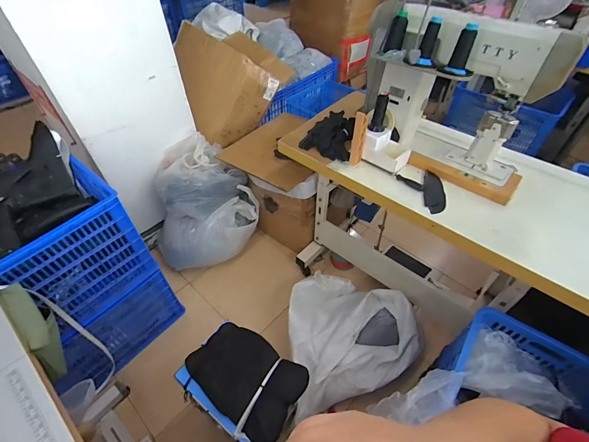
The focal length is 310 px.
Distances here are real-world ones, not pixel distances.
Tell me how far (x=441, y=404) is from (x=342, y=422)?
726 millimetres

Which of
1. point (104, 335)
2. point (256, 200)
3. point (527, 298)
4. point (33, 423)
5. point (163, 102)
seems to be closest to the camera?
point (33, 423)

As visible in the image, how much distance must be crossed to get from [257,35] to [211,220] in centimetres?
137.0

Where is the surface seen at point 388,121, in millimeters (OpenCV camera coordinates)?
(339, -358, 1114)

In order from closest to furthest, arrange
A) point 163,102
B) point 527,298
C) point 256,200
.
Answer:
1. point 527,298
2. point 163,102
3. point 256,200

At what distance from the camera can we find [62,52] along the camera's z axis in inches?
43.66

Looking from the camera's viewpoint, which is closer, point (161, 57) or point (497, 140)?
point (497, 140)

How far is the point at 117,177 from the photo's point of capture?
146.2 centimetres

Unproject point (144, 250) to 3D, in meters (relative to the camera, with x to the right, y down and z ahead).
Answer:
(-0.576, 0.112, 1.184)

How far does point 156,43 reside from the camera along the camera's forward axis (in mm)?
1295

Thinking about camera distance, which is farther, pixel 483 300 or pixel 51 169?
pixel 483 300

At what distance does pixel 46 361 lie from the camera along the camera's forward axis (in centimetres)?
75.5

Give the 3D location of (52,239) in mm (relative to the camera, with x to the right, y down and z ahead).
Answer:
(-732, 57, 929)

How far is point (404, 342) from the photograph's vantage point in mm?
1253

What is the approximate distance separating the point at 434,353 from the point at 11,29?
1.981 m

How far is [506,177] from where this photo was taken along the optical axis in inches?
41.11

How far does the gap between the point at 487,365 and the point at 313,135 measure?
0.899 m

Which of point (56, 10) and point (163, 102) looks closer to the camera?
point (56, 10)

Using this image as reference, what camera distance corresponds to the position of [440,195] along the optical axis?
988 millimetres

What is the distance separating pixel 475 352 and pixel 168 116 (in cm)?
158.0

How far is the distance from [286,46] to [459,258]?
6.005ft

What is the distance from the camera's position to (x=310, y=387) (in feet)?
4.052

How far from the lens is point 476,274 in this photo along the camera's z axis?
5.239 feet
